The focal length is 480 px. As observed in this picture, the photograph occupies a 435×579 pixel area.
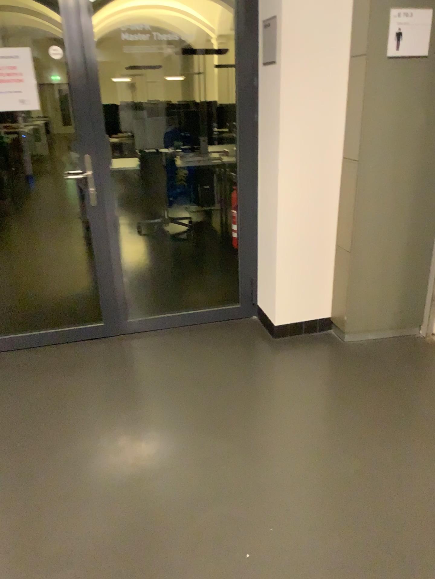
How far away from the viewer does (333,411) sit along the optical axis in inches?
88.1

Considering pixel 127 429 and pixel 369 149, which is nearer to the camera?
pixel 127 429

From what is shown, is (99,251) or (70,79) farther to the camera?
(99,251)

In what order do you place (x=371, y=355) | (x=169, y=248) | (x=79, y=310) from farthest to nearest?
(x=169, y=248), (x=79, y=310), (x=371, y=355)

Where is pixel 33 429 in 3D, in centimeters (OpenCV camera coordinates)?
(-83, 67, 219)

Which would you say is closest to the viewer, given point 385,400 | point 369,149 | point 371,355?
point 385,400

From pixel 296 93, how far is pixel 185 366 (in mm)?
1570

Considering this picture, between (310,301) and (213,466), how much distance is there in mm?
1347

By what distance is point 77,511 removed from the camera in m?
1.76

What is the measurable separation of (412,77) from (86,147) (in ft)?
5.72

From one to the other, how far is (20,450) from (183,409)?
2.41ft

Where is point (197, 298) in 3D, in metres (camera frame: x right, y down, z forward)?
(-0.14, 0.11, 3.46)

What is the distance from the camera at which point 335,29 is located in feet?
7.93

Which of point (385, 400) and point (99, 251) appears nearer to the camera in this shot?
point (385, 400)

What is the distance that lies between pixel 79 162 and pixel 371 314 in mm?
1923

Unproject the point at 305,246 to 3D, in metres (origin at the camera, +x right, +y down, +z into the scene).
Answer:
(0.53, -0.22, 2.82)

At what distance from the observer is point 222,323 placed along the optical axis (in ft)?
10.3

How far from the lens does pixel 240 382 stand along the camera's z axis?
250 cm

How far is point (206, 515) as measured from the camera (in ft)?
5.65

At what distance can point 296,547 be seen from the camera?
1603mm

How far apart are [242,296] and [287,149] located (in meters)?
1.09

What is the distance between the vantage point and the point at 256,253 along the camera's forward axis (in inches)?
121

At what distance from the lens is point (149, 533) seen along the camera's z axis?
1.66m
